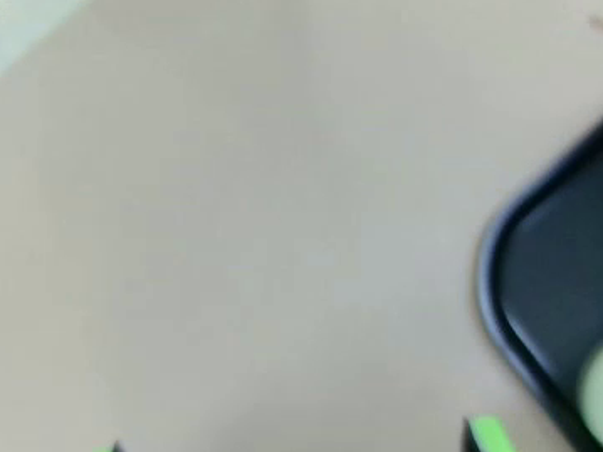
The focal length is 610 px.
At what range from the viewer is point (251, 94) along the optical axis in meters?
0.354

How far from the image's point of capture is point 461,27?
1.118 feet

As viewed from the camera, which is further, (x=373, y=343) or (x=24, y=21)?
(x=24, y=21)

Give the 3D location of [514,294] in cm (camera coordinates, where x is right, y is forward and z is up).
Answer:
(11.2, 30.8, -3.6)

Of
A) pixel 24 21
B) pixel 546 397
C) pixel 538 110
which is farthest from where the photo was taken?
pixel 24 21

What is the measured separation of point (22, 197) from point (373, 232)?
22.2 centimetres

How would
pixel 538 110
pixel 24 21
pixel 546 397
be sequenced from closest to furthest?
pixel 546 397, pixel 538 110, pixel 24 21

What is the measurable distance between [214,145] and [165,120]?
0.036 metres

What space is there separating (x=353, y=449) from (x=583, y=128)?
8.51 inches

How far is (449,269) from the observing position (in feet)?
1.045

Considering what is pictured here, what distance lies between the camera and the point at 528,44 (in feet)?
1.091

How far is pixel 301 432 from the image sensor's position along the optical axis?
12.44 inches

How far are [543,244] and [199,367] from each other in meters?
0.198

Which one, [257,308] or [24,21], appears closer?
[257,308]

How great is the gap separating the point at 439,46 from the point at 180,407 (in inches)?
9.94

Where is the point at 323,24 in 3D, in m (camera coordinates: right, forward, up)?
(0.014, 0.355, 0.120)

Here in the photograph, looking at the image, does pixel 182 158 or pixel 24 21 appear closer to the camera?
pixel 182 158

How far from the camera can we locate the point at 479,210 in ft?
1.053

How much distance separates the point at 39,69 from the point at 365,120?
22.4 centimetres

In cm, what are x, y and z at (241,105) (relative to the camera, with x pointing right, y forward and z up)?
(-3.5, 35.4, 7.1)

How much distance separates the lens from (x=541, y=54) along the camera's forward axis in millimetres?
330

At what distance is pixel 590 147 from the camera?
0.313 metres

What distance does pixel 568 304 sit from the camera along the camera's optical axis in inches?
11.88
